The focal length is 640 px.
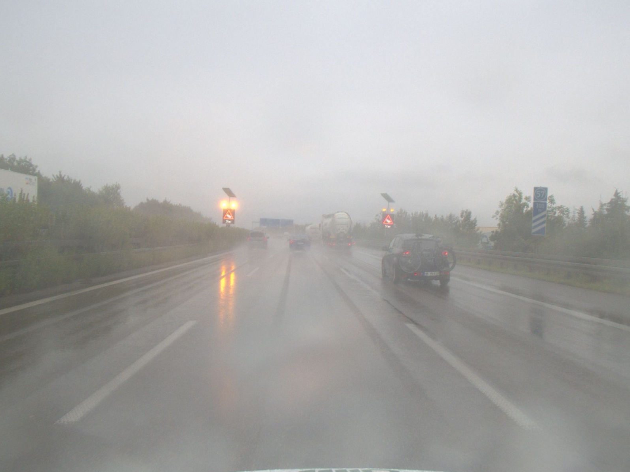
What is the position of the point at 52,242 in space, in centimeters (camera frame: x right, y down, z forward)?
(-723, 17, 1758)

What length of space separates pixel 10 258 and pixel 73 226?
16.1 ft

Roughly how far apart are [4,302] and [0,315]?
204cm

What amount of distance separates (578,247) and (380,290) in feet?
48.7

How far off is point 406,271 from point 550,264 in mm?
13582

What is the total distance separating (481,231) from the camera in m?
30.8

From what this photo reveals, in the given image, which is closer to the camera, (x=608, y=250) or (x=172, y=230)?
(x=608, y=250)

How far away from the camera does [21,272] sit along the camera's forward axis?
15.0 meters

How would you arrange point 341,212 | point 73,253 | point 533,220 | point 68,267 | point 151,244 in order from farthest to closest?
point 341,212 → point 533,220 → point 151,244 → point 73,253 → point 68,267

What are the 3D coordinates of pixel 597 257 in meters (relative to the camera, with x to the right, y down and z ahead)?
(13.33, 0.99, 30.16)

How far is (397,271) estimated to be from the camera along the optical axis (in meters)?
19.2

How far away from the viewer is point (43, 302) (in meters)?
13.9

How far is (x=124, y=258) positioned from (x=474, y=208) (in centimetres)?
1654

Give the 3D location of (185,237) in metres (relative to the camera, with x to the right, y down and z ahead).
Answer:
(-7.50, 0.11, 37.10)

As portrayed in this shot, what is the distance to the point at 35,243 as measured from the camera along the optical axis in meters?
15.9

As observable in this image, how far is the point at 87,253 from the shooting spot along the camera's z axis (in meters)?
20.3

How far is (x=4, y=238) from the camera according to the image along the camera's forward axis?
13430 millimetres

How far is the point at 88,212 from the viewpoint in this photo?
68.3ft

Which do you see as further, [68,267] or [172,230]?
[172,230]

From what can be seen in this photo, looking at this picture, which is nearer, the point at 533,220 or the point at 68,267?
the point at 68,267

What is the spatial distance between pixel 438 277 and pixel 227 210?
59644mm

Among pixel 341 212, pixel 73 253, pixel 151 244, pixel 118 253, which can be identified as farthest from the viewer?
pixel 341 212

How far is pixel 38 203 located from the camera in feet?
70.8
